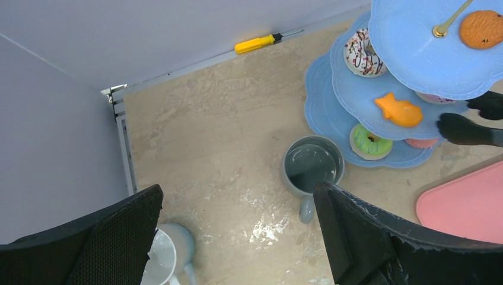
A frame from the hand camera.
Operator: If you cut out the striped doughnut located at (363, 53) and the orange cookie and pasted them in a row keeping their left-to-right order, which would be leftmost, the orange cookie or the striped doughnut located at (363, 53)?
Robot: The striped doughnut.
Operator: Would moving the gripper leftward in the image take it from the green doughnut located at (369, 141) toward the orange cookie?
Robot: No.
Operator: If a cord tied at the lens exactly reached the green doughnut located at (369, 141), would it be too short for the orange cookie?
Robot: No.
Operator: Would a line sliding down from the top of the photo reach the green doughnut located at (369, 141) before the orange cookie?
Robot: No.
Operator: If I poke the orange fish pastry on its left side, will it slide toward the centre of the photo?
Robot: No.
